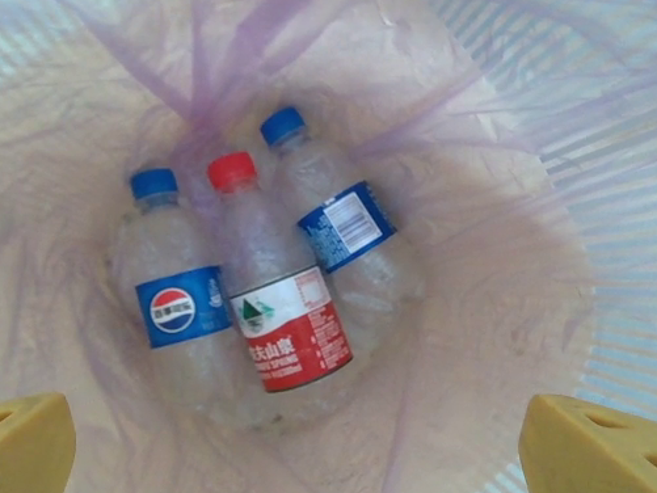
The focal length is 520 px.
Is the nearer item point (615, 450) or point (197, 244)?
point (615, 450)

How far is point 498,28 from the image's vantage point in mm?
178

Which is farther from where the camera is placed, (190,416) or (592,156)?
(190,416)

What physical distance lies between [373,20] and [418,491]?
0.202 metres

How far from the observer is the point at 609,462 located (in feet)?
0.238

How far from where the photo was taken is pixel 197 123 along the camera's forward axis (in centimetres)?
31.9

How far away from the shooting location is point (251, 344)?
32.7 cm

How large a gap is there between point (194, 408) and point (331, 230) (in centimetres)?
14.4

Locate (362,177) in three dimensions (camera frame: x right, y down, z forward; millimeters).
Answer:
(23, -47, 352)

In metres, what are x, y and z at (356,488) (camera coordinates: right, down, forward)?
(0.013, 0.113, 0.246)

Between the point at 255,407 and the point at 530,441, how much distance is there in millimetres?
267

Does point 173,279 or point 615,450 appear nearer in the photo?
point 615,450

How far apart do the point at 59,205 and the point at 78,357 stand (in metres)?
0.087

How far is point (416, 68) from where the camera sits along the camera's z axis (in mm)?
232

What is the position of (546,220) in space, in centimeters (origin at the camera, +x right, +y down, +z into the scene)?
(8.8, -1.0, 21.5)

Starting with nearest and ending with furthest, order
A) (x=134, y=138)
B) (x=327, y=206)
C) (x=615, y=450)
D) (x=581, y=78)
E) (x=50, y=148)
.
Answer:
1. (x=615, y=450)
2. (x=581, y=78)
3. (x=50, y=148)
4. (x=134, y=138)
5. (x=327, y=206)

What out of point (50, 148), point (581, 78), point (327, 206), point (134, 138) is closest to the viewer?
point (581, 78)

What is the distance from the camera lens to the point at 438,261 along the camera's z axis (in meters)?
0.323

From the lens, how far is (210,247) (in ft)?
1.103

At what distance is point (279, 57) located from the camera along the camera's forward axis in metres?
0.277

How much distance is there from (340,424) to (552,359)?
13.1cm

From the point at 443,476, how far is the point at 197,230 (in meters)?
0.208

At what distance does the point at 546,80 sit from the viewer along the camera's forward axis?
17.4 centimetres
